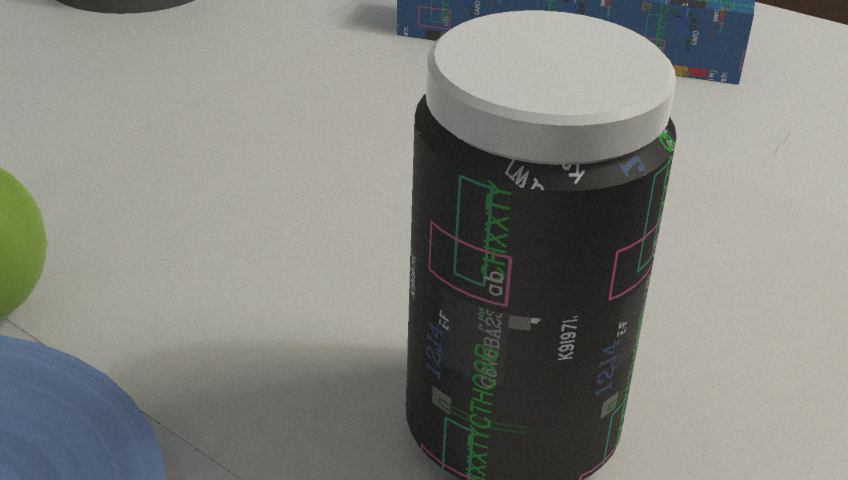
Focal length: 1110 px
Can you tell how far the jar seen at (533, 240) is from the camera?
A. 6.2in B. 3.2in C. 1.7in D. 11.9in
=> D. 11.9in
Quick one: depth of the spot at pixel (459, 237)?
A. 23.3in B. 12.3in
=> B. 12.3in
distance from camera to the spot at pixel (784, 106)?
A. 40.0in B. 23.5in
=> B. 23.5in
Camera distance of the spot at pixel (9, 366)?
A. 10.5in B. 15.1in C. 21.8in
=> B. 15.1in
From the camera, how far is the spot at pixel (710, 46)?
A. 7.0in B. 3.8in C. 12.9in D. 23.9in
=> D. 23.9in
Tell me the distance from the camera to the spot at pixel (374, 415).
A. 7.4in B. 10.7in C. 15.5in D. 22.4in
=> C. 15.5in
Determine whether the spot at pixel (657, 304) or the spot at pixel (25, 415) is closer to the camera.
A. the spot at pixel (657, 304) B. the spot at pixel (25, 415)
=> B. the spot at pixel (25, 415)
